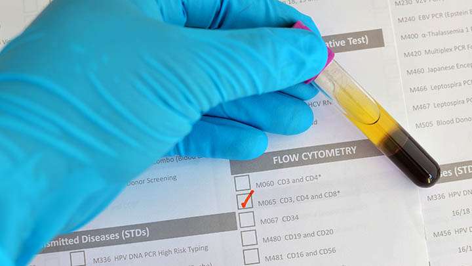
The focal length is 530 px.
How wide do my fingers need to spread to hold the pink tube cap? Approx. 14 millimetres.
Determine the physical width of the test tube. Approx. 11 millimetres.
